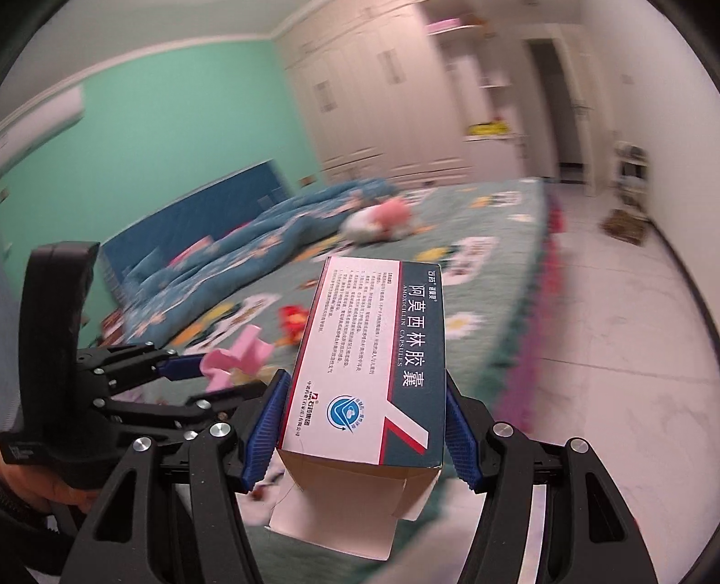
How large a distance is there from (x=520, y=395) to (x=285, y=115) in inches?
122.18

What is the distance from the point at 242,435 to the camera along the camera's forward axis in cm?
7.0

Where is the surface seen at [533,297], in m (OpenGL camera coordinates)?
(0.339, -0.008, -0.474)

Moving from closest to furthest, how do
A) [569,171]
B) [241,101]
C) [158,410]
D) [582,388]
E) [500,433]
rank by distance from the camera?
1. [500,433]
2. [158,410]
3. [582,388]
4. [241,101]
5. [569,171]

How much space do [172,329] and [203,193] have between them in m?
1.589

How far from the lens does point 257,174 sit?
7.536ft

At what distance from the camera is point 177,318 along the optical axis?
2.718 feet

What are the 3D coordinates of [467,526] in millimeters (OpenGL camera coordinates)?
(98, -207, -171)

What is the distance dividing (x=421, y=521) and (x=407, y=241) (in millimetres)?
764

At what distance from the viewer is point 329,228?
1.263 m

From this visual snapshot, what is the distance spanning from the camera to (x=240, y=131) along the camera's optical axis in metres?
2.153

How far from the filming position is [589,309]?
978mm

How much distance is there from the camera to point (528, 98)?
2.374 metres

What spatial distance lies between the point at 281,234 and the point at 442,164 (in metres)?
1.667

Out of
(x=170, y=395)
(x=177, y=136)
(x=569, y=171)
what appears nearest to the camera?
(x=170, y=395)

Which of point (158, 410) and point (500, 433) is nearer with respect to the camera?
point (500, 433)

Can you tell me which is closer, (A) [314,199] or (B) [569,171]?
(A) [314,199]

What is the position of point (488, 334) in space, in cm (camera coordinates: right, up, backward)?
(19.4, -6.3, -39.0)

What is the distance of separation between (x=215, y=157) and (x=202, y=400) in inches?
101.20

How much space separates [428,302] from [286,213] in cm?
159.2

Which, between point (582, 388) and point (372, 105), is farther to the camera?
point (372, 105)

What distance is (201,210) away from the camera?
193.7 cm

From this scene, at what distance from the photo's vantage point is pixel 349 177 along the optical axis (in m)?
2.779
